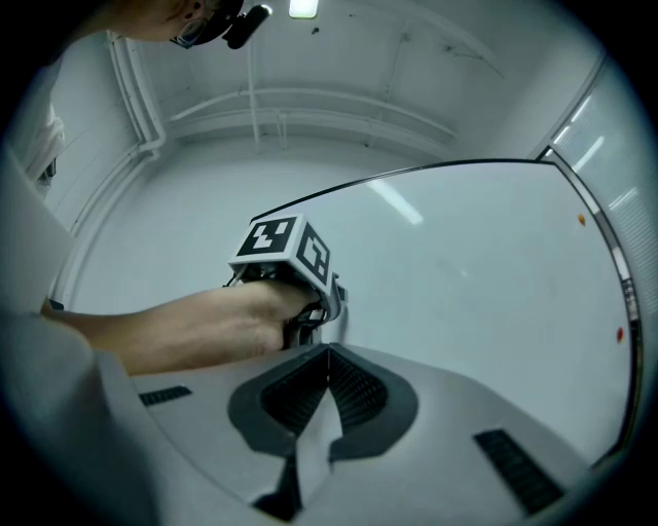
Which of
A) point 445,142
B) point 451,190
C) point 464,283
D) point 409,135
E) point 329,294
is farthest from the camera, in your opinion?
point 445,142

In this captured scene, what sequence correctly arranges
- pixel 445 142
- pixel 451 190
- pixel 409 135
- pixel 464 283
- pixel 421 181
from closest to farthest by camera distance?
pixel 464 283
pixel 451 190
pixel 421 181
pixel 409 135
pixel 445 142

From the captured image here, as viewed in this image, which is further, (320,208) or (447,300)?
(320,208)

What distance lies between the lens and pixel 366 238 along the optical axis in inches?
13.85

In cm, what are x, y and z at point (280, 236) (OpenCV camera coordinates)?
(-4.5, -2.3, 13.4)

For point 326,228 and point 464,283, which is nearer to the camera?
point 464,283

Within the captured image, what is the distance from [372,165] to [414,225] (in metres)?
1.741

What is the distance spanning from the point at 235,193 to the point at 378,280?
53.07 inches

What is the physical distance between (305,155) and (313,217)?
144.3 cm

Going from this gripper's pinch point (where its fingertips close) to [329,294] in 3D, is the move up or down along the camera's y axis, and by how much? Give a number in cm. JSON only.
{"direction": "up", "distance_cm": 2.1}

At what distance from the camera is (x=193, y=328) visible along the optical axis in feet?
0.263

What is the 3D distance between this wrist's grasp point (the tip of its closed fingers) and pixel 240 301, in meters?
0.064

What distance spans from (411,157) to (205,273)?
9.414ft

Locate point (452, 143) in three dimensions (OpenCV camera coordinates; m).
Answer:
(1.777, -1.736, 1.577)

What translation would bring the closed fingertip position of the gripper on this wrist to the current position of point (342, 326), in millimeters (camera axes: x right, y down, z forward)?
(30, 70, 180)

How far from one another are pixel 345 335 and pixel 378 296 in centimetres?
9.7

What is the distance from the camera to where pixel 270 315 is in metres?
0.117

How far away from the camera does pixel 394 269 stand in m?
0.298

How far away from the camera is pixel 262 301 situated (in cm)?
11.3

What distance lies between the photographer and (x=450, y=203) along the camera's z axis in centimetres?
30.5

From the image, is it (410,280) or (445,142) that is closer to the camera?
(410,280)

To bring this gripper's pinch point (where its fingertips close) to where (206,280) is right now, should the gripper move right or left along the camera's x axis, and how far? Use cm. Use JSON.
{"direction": "left", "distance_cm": 80.5}

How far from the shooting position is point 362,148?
5.802ft

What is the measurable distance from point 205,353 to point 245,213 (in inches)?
48.50

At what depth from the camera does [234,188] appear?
3.709ft

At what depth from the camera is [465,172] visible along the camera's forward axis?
0.321 meters

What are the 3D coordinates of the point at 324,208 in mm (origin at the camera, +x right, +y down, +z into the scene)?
(-19, -162, 449)
